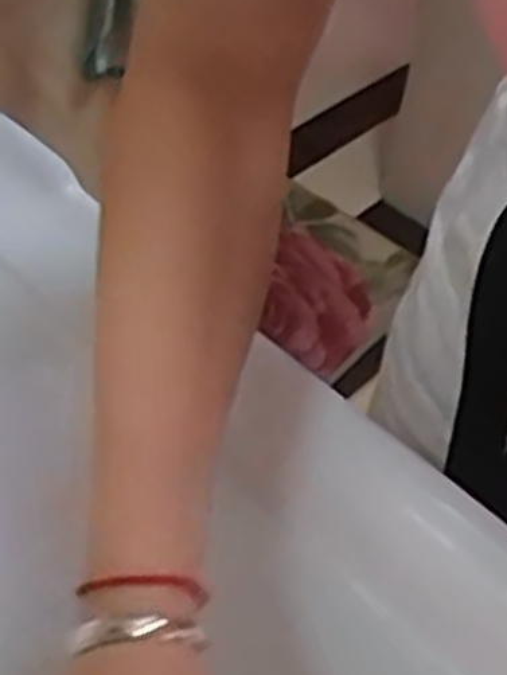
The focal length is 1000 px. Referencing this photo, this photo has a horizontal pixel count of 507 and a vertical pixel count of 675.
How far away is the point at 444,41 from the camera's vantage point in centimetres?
118.8

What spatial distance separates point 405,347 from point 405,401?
44mm

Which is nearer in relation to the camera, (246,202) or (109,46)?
(246,202)

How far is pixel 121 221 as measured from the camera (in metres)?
0.39

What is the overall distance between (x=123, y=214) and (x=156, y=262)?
0.083ft

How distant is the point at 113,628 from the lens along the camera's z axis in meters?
0.34

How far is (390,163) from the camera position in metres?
1.67

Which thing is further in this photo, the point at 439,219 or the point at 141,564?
the point at 439,219

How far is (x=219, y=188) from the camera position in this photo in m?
0.38

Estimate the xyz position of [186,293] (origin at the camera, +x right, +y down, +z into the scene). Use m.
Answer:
(-0.025, -0.017, 0.379)

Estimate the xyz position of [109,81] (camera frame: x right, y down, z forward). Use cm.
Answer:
(-10.5, -18.7, 71.4)

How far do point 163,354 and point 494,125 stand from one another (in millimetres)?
288

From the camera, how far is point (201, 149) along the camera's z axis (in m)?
0.37

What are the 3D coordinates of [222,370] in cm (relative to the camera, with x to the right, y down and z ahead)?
(-1.2, 1.2, 38.7)

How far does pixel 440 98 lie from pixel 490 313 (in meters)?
0.87

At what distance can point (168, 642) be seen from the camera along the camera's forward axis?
1.105 ft

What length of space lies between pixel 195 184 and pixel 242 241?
3.0cm

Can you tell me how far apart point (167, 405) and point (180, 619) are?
2.94 inches

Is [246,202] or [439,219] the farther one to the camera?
[439,219]

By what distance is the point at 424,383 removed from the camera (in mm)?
656

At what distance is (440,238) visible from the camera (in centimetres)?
62.0
